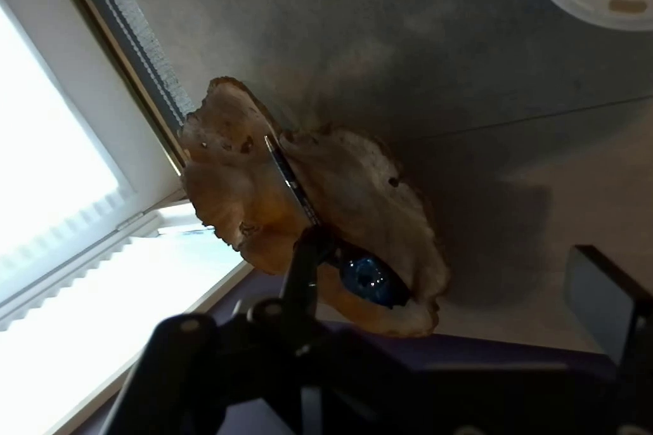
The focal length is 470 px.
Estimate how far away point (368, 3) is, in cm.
34.2
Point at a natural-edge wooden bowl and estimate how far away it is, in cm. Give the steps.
Position in the image: (352, 207)
Edge pixels: (182, 127), (449, 278)
Apparent size = sqrt((449 - 182)^2 + (278 - 127)^2) = 307 px
Actual size: about 28.4 cm
Depth = focal length * actual size / apparent size = 470 * 28.4 / 307 = 43.5 cm
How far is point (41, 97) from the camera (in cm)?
159.7
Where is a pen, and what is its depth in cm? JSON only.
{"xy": [293, 181], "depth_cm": 45.2}
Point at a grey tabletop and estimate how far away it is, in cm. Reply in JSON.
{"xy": [631, 143], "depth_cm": 30.1}
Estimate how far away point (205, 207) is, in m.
0.52
